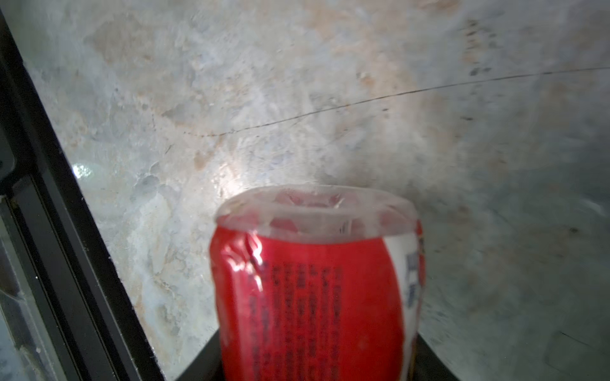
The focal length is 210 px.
Query: Range to pixel <116, 82>? (Unit: millimetres)
Result: 162 mm
Query: Range to pixel <397, 109>? (Unit: millimetres)
Result: 133 mm
Query: Range to pixel <106, 340>? (Unit: millimetres)
Result: 157 mm
Query: Range to pixel <296, 77>? (Unit: millimetres)
Result: 142 mm
Query: Range to pixel <85, 333>? (Unit: millimetres)
Result: 159 mm
